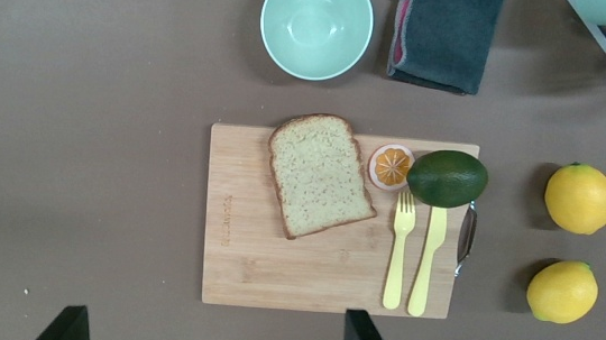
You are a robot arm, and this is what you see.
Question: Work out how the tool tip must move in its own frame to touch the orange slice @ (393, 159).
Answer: It's 18.9 centimeters right, 1.9 centimeters up and 36.8 centimeters forward.

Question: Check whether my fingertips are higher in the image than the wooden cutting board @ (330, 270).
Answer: No.

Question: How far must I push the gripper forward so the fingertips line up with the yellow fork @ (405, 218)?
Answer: Roughly 36.9 centimeters ahead of the tips.

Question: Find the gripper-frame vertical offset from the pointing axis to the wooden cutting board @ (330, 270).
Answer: In the gripper's own frame, the vertical correction needed to align with the wooden cutting board @ (330, 270) is 12.9 centimeters down.

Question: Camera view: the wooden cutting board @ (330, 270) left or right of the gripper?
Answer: Should be right.

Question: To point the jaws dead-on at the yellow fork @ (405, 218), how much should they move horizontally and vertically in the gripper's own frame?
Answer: The sideways and vertical offset from the gripper's axis to the yellow fork @ (405, 218) is 20.8 centimeters right and 5.4 centimeters down.

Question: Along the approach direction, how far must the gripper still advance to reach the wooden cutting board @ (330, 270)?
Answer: 38.8 centimeters from the fingertips.

